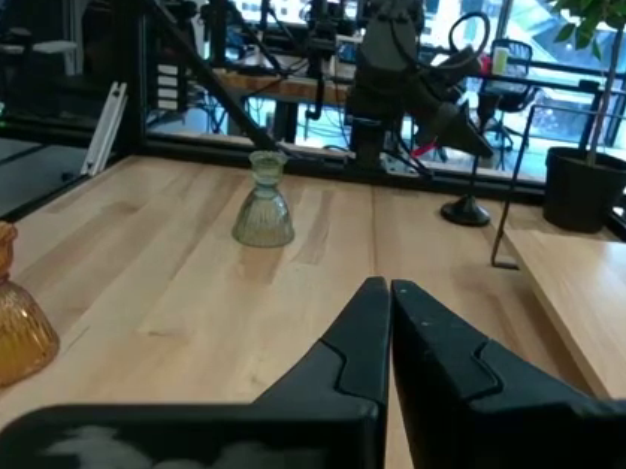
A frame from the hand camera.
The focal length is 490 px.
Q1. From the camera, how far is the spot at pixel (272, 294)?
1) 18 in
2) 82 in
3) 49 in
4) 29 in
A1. 1

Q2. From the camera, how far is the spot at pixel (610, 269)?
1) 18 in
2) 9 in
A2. 1

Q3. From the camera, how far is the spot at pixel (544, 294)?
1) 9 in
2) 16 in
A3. 2

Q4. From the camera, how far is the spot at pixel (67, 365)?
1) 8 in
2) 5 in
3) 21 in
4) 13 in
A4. 4

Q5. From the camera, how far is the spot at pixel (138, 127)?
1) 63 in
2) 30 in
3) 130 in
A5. 2

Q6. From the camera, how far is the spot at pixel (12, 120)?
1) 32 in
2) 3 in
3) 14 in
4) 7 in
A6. 1

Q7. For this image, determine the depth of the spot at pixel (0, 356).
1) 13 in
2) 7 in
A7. 1

